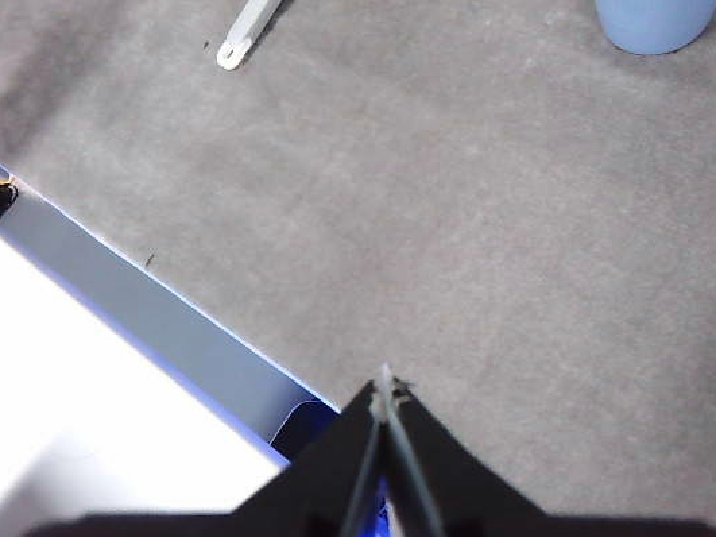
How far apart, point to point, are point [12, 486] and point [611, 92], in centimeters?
42.9 centimeters
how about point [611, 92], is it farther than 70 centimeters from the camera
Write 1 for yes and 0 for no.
0
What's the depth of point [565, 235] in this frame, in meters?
Looks like 0.310 meters.
